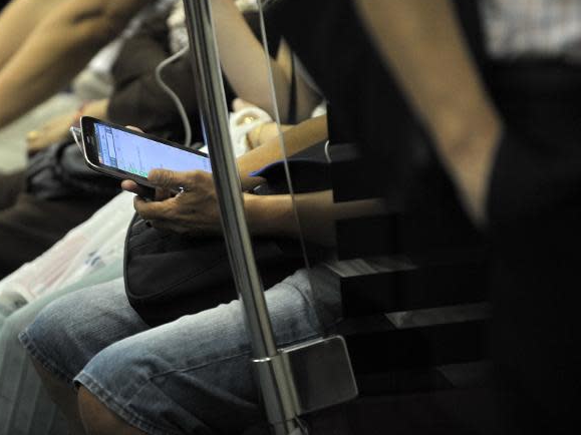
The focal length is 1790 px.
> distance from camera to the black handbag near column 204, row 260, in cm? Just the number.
211.6
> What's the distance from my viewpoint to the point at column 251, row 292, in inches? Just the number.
75.7
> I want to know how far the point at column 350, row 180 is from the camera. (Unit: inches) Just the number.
71.7
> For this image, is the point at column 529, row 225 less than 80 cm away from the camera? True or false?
False
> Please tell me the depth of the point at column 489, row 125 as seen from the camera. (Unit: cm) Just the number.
164.9
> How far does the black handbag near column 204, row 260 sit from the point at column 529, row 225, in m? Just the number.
0.562
